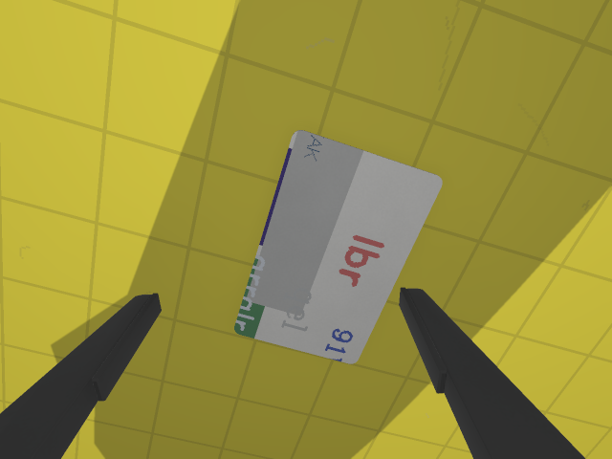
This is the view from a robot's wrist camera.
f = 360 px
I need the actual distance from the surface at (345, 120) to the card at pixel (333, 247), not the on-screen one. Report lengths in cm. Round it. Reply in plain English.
The distance separating the surface at (345, 120) and the card at pixel (333, 247) is roughly 4 cm.
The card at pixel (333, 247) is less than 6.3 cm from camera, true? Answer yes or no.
no
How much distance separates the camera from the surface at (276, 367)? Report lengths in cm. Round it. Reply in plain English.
The distance between the lens and the surface at (276, 367) is 16 cm.
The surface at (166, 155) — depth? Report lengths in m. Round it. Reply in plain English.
The z-distance from the camera to the surface at (166, 155) is 0.12 m.
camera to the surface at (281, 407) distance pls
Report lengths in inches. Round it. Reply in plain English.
From the viewpoint of this photo, the surface at (281, 407) is 7 in away.
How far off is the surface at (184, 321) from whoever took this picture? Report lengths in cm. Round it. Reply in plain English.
From where the picture was taken, the surface at (184, 321) is about 15 cm away.
